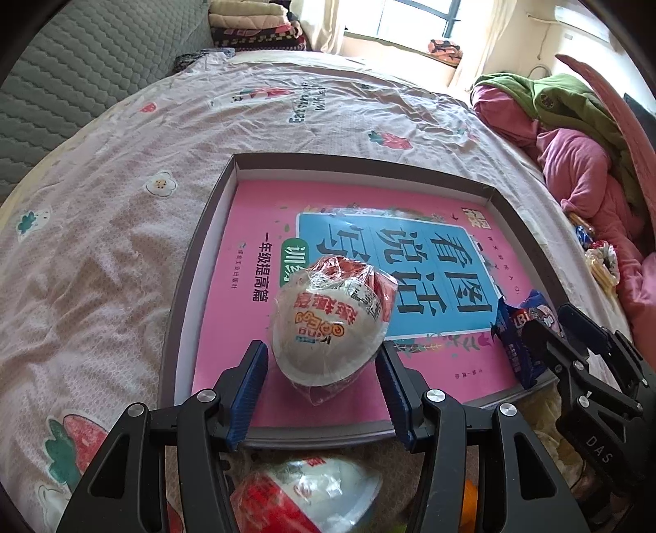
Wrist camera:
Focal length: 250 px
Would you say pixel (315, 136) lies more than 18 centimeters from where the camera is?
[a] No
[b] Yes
[b]
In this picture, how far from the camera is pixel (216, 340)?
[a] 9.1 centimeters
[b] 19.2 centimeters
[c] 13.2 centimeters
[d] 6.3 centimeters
[c]
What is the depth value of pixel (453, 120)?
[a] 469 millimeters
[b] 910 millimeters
[a]
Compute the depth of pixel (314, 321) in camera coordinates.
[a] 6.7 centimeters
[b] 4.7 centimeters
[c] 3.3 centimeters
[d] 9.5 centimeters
[d]
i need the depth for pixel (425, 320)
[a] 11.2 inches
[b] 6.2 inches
[b]
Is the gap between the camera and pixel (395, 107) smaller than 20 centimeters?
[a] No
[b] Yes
[a]
